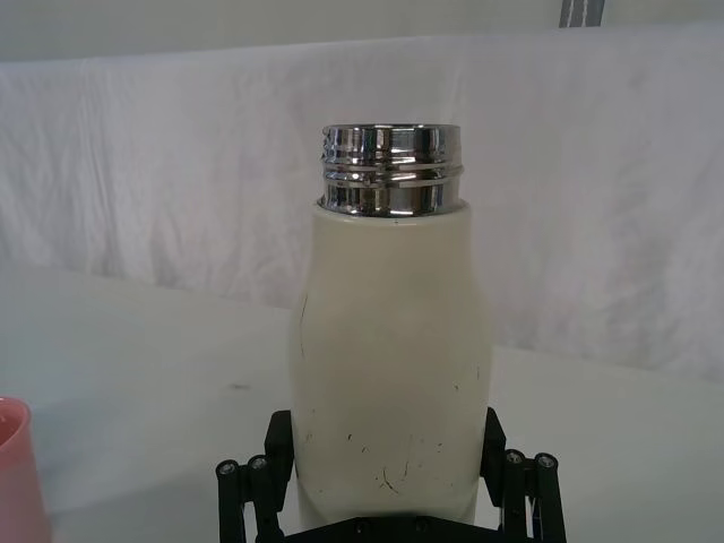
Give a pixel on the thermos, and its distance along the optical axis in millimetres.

(390, 373), 122 mm

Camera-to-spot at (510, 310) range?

513 mm

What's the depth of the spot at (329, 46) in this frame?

496 mm

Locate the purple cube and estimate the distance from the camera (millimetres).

No purple cube in view, so I can't say.

